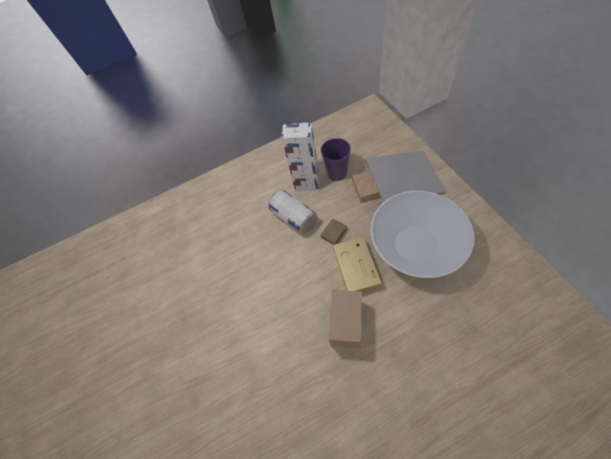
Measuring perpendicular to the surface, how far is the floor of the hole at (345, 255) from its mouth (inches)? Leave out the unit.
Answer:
0.2
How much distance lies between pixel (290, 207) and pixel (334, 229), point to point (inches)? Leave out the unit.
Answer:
4.9
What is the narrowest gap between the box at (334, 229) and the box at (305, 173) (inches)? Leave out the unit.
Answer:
4.3
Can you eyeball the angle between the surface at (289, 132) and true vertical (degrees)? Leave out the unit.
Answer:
89
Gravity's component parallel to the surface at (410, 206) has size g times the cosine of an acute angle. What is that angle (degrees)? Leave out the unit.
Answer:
40
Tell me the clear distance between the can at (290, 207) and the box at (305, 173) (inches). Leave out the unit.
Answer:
1.3
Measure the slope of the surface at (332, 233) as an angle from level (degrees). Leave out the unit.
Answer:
1
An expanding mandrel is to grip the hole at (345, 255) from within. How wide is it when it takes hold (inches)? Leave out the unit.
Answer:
0.9
